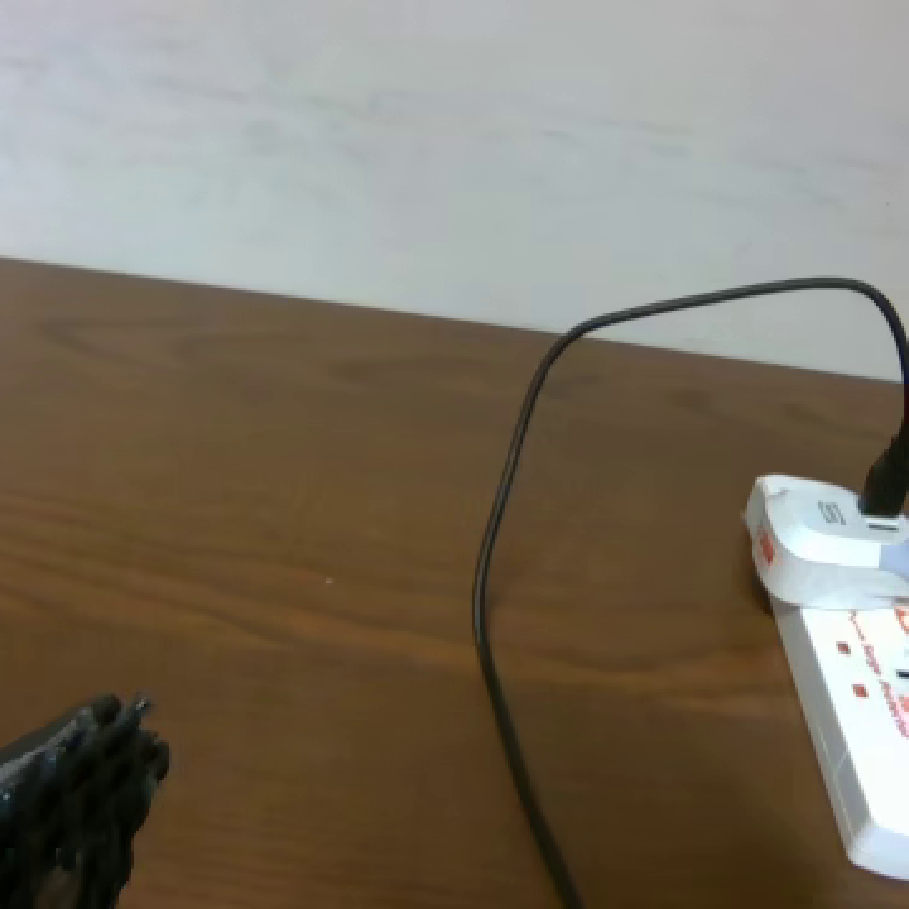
- For alignment with the charger @ (826, 526), would you move the gripper left or right?
- Right.
- In this picture, how far from the camera is the charger @ (826, 526), in centimeters? No need to be exact. Spell it out.
- Thirty-four centimetres.
- What's the distance from my viewpoint to the socket @ (872, 683), in centimeters? No need to be exact. Spell it out.
- Thirty centimetres.
- How far should you strafe to line up with the socket @ (872, 683), in centimeters? No need to be exact. Spell it out.
- Right thirteen centimetres.
